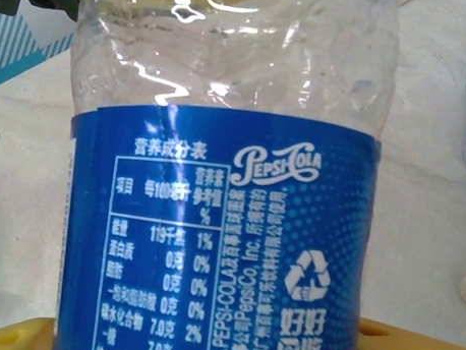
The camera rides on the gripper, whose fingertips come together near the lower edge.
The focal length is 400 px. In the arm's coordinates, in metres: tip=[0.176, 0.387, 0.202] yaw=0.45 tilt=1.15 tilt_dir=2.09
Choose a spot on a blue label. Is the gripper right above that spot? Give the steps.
Blue label: at (215, 246)
Spot straight below the gripper: (185, 337)
Error right in the picture ≈ 0.012 m
Error up in the picture ≈ -0.006 m, after correcting for the viewing angle (in raw pixels, the point is above the landing spot)
Picture right, in the arm's axes = (cos(yaw), sin(yaw)) = (cos(0.45), sin(0.45)) = (0.900, 0.435)
Picture up, in the arm's axes = (-sin(yaw), cos(yaw)) = (-0.435, 0.900)
Move = error right · picture right + error up · picture up = 0.012 · (0.900, 0.435) + (-0.006) · (-0.435, 0.900) = (0.013, 0.000) m
Target = tip + move = (0.176, 0.387) + (0.013, 0.000) = (0.189, 0.387) m
Length of the move = √(0.013² + 0.000²) = 0.013 m
Lined up (within 0.02 m)? 0.013 < 0.02, so yes
